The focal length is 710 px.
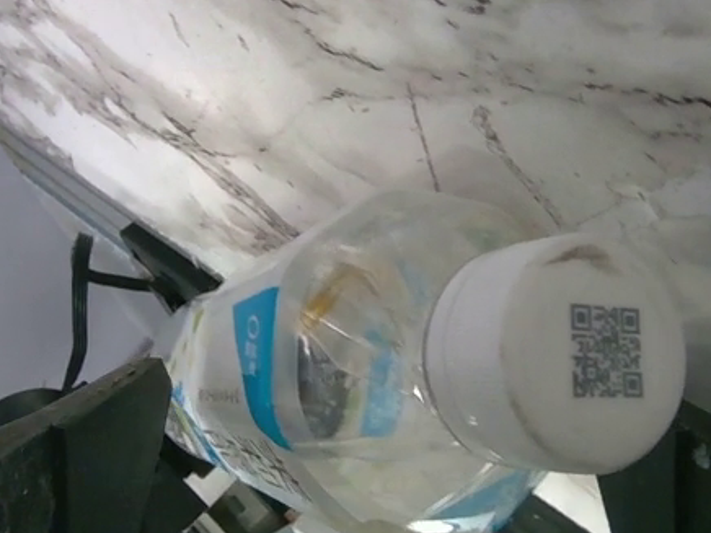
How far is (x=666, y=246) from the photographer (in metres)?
0.11

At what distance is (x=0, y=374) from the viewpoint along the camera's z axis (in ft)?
2.00

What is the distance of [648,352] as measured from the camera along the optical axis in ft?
0.26

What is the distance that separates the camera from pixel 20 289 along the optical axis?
0.59m

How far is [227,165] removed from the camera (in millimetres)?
226

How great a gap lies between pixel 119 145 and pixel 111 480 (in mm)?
210

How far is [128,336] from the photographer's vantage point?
2.154ft

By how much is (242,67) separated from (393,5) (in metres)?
0.07

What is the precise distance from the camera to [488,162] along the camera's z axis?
12.8 centimetres

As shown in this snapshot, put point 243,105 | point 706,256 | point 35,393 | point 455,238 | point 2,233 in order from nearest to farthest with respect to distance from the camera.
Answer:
1. point 706,256
2. point 455,238
3. point 243,105
4. point 35,393
5. point 2,233

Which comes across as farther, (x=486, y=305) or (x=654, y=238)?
(x=654, y=238)

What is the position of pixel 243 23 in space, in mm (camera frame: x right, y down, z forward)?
(-24, -53, 158)

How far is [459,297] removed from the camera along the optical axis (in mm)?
90

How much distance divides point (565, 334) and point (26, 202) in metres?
0.56

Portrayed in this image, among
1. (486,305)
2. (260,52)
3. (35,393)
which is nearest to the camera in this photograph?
(486,305)

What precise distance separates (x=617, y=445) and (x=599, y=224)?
4.8cm

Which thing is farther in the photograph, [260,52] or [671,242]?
[260,52]

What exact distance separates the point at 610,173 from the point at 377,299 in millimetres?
44

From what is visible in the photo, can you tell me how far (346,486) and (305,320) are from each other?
31 millimetres

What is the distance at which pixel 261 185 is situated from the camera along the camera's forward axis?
21.7cm

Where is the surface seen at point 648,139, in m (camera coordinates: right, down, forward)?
(0.041, -0.018, 0.097)

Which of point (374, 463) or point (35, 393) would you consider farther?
point (35, 393)

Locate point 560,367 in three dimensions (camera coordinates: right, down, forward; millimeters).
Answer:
(23, 11, 78)
